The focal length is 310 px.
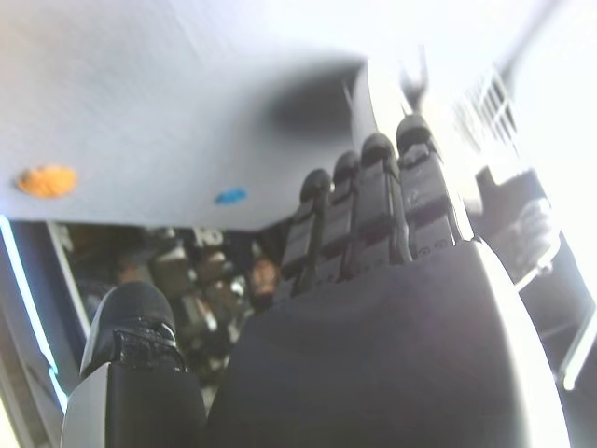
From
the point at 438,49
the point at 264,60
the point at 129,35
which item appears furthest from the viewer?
the point at 438,49

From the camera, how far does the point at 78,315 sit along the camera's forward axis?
539mm

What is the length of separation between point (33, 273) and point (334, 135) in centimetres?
54.5

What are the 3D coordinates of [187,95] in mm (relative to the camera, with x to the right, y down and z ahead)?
(-106, -115, 247)

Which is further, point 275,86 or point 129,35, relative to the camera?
point 275,86

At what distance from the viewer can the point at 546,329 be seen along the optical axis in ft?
2.042

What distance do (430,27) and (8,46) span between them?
1.048ft

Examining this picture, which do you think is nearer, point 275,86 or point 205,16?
point 205,16

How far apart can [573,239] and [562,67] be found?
301 millimetres

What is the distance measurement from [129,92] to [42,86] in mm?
50

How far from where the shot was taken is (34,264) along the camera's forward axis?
1.677 ft

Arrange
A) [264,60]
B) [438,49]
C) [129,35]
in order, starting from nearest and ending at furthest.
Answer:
[129,35]
[264,60]
[438,49]

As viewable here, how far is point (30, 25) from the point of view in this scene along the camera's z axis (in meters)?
0.146

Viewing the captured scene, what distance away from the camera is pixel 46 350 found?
18.12 inches

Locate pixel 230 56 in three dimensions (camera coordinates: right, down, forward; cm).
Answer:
(-6.5, -13.3, 22.5)

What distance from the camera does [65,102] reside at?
0.201m

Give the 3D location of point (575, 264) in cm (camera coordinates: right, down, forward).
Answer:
(48.1, 5.0, 57.2)

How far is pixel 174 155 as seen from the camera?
32.7 centimetres

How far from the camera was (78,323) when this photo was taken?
531 mm

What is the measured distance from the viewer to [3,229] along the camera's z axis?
490 millimetres

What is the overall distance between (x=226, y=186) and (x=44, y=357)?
0.376 meters

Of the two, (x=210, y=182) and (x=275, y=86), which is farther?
(x=210, y=182)

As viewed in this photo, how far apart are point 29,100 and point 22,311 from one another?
1.420ft
